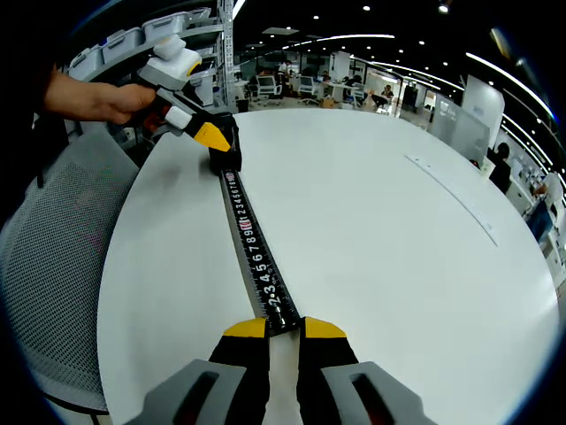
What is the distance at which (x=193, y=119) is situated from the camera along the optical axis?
0.613ft

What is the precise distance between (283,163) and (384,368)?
11.31 inches

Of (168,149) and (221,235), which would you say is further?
(168,149)

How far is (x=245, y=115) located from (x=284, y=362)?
2.034 ft

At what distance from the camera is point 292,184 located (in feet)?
0.79

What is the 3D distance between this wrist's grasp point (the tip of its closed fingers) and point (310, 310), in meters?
0.02

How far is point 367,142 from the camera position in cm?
38.5

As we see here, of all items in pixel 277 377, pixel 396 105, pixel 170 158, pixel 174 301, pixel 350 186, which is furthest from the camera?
pixel 396 105

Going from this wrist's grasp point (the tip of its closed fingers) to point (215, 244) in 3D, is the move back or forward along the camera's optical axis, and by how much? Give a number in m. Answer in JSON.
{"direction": "forward", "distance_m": 0.046}

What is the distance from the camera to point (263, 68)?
3539mm

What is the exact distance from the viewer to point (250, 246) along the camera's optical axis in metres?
0.16

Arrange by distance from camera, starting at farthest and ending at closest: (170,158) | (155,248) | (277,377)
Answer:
(170,158) → (155,248) → (277,377)

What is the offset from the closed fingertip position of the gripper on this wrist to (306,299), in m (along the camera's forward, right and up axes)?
(0.013, 0.012, 0.003)

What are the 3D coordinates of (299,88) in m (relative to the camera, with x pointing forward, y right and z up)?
(3.665, 0.317, 3.309)

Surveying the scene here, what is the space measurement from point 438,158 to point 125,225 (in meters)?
0.75

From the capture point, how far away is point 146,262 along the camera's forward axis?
0.15 m

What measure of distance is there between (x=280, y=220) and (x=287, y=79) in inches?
197.82

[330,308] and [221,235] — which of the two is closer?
[330,308]

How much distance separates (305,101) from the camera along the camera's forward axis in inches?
152.20

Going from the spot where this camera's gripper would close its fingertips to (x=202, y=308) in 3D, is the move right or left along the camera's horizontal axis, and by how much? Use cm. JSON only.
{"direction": "left", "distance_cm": 7.1}

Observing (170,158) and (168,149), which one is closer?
(170,158)

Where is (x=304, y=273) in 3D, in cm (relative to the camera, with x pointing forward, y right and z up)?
(15.5, 1.6, -4.0)

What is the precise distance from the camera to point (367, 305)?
0.13m

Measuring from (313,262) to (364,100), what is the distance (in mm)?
5530

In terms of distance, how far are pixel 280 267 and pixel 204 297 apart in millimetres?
70

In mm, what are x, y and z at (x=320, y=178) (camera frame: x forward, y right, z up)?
(255, 48, 66)

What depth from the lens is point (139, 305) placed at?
11.9 centimetres
